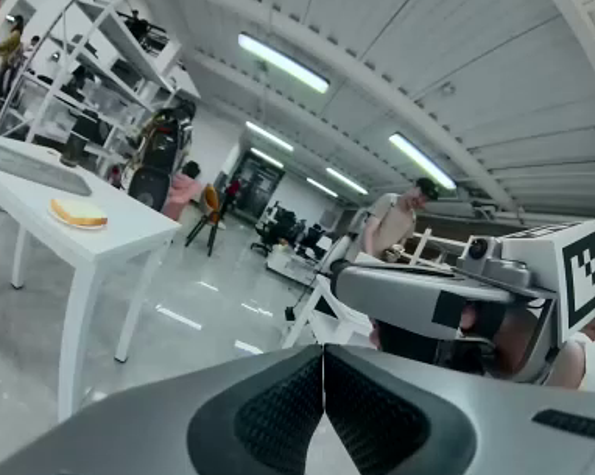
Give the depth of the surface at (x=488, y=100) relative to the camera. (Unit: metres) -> 1.59 m
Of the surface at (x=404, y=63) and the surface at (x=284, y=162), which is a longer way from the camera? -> the surface at (x=284, y=162)
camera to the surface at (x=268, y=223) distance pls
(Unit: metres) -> 4.87 m
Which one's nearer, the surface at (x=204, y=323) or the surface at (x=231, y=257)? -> the surface at (x=204, y=323)
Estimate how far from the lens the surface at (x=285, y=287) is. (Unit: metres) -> 3.66 m
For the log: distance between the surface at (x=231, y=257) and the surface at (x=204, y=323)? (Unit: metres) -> 2.04 m
